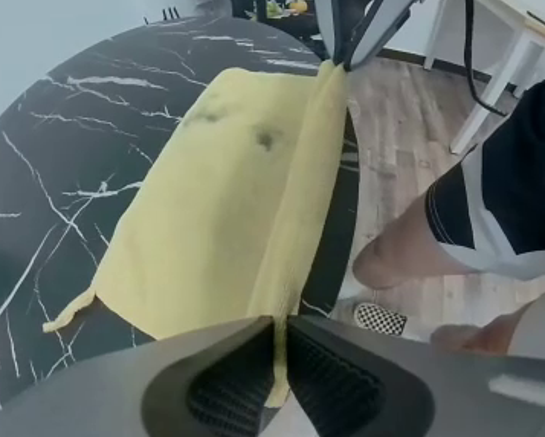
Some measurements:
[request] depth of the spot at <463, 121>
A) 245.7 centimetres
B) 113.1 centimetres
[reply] B
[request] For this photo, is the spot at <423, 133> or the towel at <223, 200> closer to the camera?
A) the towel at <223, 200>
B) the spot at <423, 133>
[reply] A
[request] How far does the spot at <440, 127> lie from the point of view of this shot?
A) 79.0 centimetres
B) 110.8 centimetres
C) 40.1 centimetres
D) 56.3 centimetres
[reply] B
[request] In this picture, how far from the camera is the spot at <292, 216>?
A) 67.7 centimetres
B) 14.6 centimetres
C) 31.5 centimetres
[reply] B
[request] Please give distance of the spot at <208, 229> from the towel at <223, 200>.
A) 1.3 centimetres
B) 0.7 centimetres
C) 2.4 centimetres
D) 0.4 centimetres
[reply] C
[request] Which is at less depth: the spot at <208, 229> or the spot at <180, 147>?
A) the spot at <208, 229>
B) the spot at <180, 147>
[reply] A
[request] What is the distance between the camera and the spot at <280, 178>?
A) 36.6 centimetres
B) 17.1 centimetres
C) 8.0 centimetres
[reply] B
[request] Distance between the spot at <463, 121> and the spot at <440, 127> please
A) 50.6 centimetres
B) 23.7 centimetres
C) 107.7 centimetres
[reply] B
